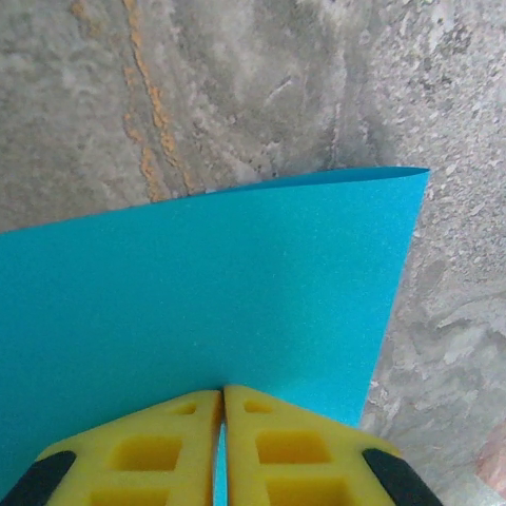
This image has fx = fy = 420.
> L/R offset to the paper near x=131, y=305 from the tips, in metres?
0.014 m to the left.
